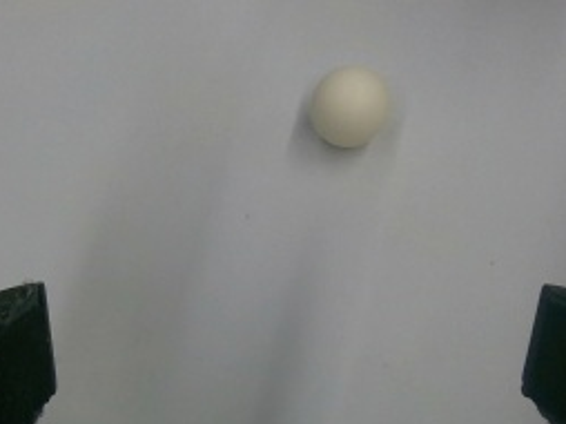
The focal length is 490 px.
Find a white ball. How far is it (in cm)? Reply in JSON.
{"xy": [350, 94], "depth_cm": 23.7}
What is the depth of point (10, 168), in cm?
31.6
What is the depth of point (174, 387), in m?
0.255
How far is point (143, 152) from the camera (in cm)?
29.8
